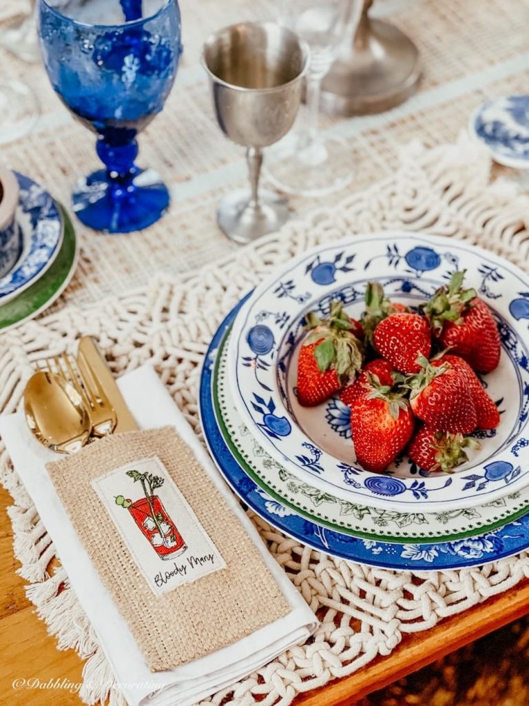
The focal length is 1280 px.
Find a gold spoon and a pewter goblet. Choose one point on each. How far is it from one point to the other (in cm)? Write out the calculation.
Gold spoon: at (56, 413), depth ≈ 76.2 cm
Pewter goblet: at (254, 111), depth ≈ 81.7 cm
Difference across the image ≈ 22.4 cm
Depth difference = 81.7 - 76.2 = 5.5 cm
Distance = √(difference across the image² + depth difference²) = √(22.4² + 5.5²) = 23.1 cm
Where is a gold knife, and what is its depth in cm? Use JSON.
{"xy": [105, 381], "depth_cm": 78.4}
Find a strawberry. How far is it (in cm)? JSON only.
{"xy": [327, 356], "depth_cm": 73.9}
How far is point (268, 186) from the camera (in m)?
0.954
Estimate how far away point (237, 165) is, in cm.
96.5
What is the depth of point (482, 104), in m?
1.008
